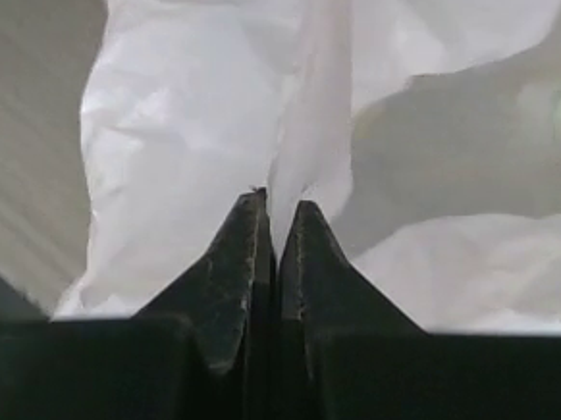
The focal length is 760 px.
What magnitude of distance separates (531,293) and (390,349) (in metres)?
0.172

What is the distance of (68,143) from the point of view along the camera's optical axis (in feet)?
1.397

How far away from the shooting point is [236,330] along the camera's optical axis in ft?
0.267

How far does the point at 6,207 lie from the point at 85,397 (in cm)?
42.3

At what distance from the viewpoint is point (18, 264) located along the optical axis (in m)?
0.437

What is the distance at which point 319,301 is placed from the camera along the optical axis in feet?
0.298

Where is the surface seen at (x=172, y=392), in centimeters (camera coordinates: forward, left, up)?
(3.9, 0.5, -0.9)

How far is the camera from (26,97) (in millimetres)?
421

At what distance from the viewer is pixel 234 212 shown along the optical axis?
0.131 meters

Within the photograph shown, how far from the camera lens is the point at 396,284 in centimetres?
19.2

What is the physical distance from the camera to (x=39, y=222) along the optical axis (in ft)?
1.422

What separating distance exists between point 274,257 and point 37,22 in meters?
0.351

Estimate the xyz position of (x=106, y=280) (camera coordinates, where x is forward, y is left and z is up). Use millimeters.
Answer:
(225, 51, -20)

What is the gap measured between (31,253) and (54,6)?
140mm

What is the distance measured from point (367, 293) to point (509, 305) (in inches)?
4.46

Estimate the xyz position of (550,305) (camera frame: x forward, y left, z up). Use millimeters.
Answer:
(197, -70, -24)

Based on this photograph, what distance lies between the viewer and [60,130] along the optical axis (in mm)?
425
